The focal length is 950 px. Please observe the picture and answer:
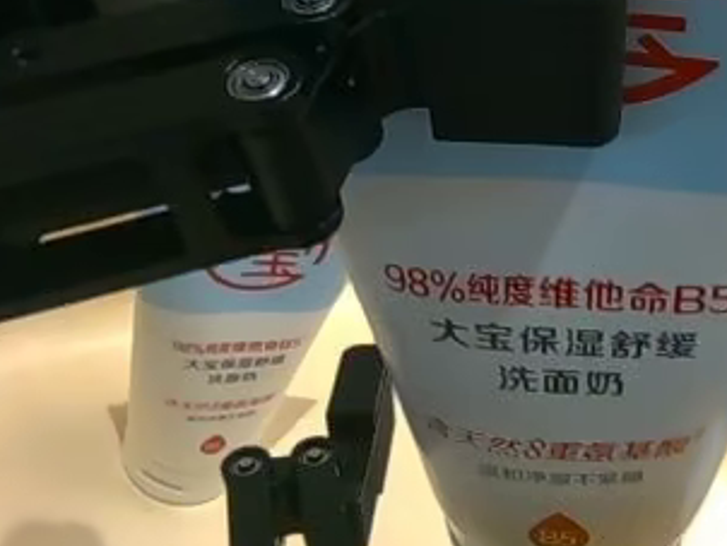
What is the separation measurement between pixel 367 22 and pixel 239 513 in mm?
94

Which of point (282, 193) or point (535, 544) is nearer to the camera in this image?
point (282, 193)

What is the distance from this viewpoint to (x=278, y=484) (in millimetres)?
153

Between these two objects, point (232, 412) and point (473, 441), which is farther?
point (232, 412)

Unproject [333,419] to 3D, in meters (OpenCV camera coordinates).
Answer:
(-0.004, 0.024, 0.161)

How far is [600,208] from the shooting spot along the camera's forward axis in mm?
93

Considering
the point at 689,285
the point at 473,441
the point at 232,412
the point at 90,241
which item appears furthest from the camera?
the point at 232,412

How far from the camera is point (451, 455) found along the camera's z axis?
0.444 feet

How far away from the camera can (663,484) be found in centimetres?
12.9

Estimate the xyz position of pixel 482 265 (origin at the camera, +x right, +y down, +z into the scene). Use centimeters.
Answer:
(1.3, -0.1, 10.3)

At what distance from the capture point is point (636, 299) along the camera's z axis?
0.332ft

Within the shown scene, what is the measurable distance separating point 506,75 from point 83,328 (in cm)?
35.5

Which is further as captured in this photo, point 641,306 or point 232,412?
point 232,412

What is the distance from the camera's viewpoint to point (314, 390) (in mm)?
425

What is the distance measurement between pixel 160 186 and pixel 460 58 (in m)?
0.025

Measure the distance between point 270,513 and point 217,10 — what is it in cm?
9.0

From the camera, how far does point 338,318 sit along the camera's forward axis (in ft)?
1.484

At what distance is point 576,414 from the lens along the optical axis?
0.119 metres

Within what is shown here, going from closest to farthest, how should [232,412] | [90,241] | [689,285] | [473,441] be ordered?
[90,241] < [689,285] < [473,441] < [232,412]

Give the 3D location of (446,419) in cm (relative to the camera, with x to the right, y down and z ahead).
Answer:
(1.1, 2.0, 12.9)

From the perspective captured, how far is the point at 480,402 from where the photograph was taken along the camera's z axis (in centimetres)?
12.2
